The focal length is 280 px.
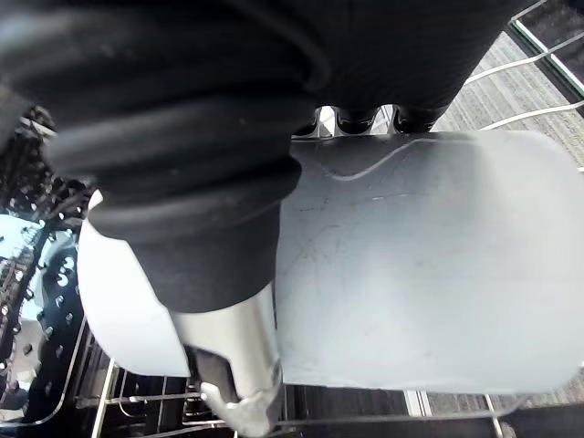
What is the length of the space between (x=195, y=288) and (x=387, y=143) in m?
0.07

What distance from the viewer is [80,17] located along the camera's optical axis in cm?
3.4

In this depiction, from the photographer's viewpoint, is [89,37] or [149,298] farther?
[149,298]

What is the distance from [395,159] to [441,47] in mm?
35

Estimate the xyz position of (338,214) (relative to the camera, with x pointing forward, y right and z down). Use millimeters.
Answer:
(87, 17, -5)

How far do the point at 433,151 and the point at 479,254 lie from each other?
0.03 metres

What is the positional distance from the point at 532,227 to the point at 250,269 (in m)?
0.08

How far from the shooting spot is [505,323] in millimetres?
82

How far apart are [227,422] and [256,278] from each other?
0.05 meters

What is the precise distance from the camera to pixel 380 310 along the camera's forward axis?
86 millimetres

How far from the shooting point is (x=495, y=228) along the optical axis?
0.08m

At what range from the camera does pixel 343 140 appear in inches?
3.63

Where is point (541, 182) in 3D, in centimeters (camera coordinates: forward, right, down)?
(8.3, 7.7, -1.5)

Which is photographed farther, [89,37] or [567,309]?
[567,309]

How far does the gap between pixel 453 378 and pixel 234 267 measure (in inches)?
3.09

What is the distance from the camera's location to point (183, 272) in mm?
61

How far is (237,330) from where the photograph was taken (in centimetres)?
7.2

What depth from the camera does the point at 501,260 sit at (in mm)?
82

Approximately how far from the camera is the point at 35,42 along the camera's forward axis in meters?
0.04

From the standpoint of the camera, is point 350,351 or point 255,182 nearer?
point 255,182

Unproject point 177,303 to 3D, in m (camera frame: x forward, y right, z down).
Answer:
(0.067, -0.026, 0.018)
